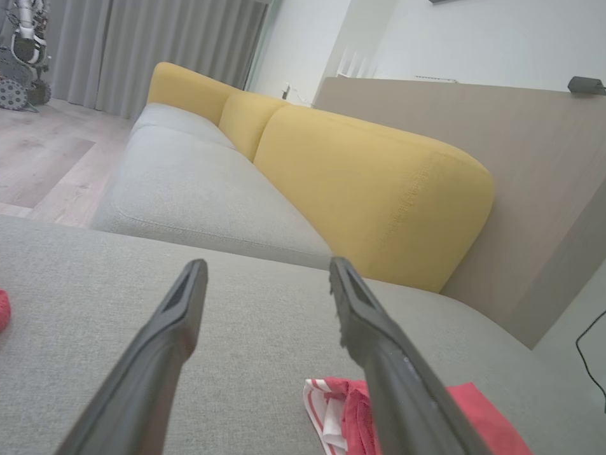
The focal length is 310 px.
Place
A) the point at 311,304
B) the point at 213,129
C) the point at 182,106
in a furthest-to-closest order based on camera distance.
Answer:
the point at 182,106 > the point at 213,129 > the point at 311,304

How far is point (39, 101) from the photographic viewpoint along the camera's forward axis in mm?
2244

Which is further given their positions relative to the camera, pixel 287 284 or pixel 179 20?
pixel 179 20

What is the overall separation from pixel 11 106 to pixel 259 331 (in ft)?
8.942

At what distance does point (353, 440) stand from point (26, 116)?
9.049 feet

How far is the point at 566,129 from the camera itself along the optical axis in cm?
78.3

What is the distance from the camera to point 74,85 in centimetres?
279.8

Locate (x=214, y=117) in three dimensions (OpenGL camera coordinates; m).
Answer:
(-0.761, 0.948, -2.633)

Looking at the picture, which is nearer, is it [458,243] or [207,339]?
[207,339]

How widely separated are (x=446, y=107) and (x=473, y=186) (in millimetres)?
433

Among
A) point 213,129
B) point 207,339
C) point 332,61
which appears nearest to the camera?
point 207,339

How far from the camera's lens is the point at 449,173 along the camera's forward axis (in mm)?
761

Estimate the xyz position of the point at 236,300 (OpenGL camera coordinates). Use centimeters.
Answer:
(-8.1, -8.9, -36.6)

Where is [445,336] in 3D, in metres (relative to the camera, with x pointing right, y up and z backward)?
(0.226, -0.174, -0.513)

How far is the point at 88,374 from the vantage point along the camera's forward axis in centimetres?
20.9

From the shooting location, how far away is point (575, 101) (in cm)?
77.5

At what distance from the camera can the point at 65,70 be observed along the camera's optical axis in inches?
107.24

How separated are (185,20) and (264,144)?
236.1cm

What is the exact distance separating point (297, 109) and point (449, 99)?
61.2 cm

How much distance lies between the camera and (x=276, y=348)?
31.8 cm

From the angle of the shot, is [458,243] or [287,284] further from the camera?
[458,243]

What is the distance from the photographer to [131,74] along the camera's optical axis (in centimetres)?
297.1

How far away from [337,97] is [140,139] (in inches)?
41.99
